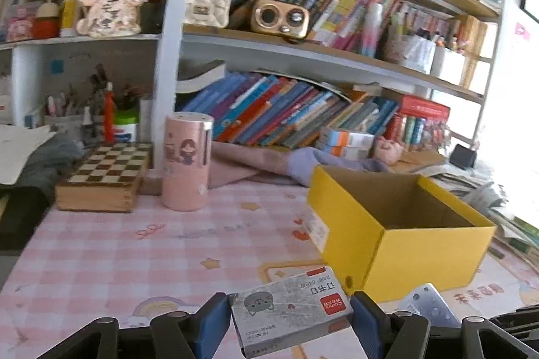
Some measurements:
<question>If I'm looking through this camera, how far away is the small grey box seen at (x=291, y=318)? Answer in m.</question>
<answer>0.134 m</answer>
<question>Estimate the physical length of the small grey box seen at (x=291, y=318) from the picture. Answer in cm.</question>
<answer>4.9 cm</answer>
